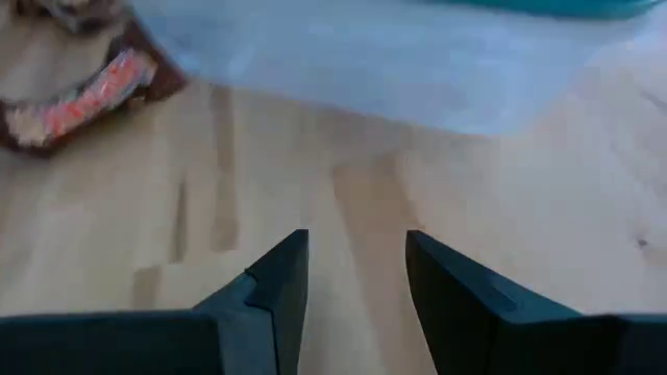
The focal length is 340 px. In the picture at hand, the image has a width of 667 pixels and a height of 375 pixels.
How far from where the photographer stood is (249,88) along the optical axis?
0.20 m

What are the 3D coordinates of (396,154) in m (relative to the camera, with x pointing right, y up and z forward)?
(0.031, 0.017, 0.167)

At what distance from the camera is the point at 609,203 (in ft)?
0.47

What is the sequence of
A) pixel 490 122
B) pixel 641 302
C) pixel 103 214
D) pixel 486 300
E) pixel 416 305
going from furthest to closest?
1. pixel 490 122
2. pixel 103 214
3. pixel 641 302
4. pixel 416 305
5. pixel 486 300

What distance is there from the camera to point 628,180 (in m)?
0.15

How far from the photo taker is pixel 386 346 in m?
0.12

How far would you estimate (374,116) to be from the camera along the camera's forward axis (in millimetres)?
185

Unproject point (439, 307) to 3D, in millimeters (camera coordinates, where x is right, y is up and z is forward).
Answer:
(25, -28, 80)

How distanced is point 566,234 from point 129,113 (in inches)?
9.13

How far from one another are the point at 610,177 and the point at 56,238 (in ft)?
0.82

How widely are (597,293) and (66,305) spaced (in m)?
0.20

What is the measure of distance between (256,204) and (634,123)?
0.20 metres

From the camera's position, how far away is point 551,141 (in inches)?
6.60

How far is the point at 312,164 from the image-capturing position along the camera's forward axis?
166mm

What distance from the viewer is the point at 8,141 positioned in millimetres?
172

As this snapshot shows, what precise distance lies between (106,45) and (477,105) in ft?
0.86

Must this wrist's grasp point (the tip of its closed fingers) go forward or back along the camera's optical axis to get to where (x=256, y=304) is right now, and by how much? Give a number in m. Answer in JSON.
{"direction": "back", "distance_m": 0.048}

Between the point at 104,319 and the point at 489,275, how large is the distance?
70 mm

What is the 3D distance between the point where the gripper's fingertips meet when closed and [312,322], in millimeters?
36

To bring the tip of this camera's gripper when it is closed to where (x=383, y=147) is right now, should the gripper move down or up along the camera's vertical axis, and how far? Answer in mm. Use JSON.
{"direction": "up", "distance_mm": 39}

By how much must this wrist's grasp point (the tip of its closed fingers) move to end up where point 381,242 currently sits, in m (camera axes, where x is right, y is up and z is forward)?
(0.009, -0.003, 0.029)

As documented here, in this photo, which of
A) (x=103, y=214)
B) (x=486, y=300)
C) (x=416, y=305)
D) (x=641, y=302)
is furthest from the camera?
(x=103, y=214)

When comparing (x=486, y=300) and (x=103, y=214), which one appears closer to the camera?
(x=486, y=300)

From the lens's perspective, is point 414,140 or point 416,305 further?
point 414,140

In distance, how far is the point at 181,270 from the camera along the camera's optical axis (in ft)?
0.44

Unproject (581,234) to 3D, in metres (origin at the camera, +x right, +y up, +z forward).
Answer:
(0.101, -0.019, 0.136)

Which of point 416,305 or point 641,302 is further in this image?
point 641,302
